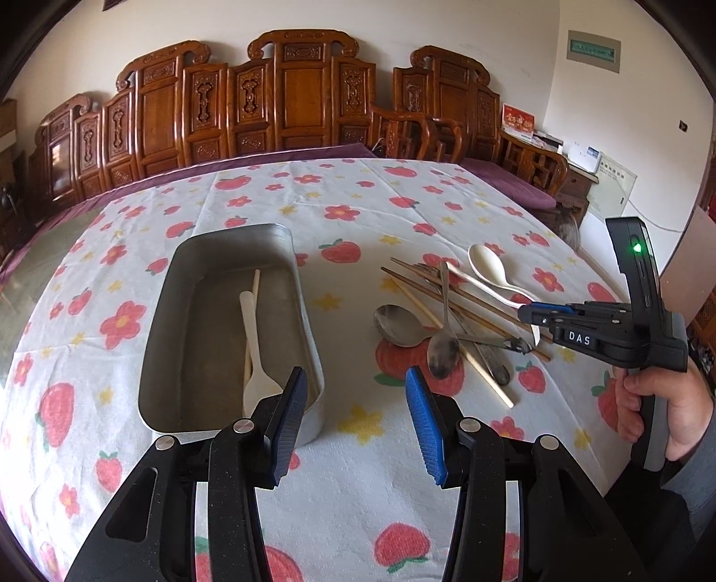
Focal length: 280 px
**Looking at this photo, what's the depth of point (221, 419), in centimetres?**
17 cm from the camera.

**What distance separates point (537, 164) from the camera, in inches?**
42 in or so.

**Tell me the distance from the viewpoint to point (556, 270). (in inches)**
About 14 in from the camera.

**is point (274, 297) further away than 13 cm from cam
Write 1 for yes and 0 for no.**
1

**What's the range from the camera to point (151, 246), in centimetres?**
It's roughly 33 cm from the lens.

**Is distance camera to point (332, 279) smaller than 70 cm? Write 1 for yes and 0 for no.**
1

